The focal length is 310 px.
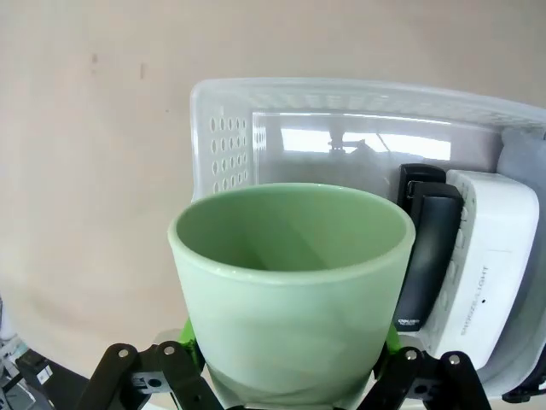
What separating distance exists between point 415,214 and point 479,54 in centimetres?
12.3

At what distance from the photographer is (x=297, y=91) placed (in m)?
0.14

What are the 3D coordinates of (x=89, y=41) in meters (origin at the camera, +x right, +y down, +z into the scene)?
(-0.174, -0.169, 0.235)

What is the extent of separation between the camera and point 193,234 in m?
0.10

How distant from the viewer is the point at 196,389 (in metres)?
0.08

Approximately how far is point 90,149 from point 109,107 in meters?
0.05

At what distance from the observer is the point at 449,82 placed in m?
0.17

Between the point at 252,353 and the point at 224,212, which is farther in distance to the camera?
the point at 224,212

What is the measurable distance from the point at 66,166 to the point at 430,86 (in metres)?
0.34

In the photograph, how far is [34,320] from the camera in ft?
1.39

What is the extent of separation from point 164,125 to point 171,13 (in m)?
0.10

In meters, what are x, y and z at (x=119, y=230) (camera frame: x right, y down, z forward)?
(-0.147, 0.015, 0.284)

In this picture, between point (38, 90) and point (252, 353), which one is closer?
point (252, 353)

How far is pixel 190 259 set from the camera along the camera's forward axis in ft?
0.25

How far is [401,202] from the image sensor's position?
0.19 metres

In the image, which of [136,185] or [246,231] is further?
[136,185]

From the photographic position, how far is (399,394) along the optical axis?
0.08 meters
